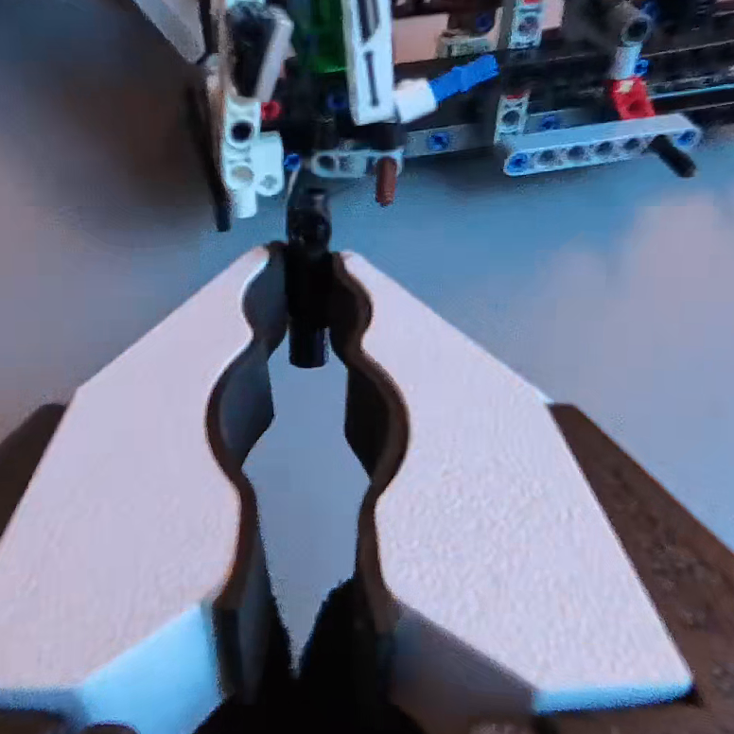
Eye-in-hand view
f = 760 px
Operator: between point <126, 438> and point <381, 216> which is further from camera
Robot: Point <381, 216> is more distant.
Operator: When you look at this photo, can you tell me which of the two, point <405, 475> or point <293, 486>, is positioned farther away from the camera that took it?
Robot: Probably point <293, 486>.
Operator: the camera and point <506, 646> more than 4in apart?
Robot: No.
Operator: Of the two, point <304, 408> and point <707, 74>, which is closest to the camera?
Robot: Closer: point <304, 408>
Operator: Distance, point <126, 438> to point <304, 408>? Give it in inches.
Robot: It's about 4in.
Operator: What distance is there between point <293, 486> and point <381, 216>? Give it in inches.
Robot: Approximately 3in.
